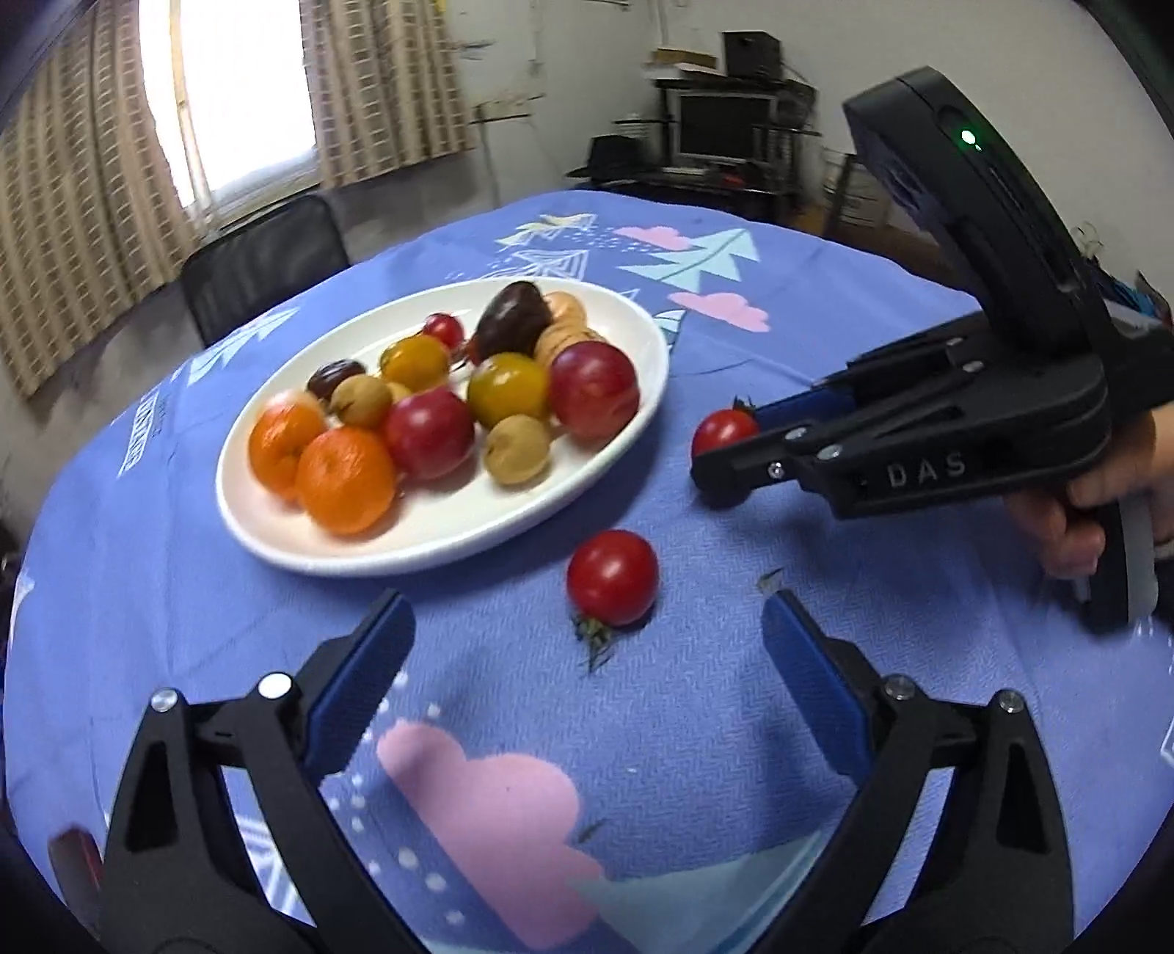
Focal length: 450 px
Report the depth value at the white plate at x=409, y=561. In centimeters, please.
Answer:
13.0
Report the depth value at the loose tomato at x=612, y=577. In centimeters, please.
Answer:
13.5
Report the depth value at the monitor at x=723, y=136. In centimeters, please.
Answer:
127.9
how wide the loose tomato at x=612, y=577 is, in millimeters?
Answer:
30
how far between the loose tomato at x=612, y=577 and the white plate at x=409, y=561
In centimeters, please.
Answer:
6.3
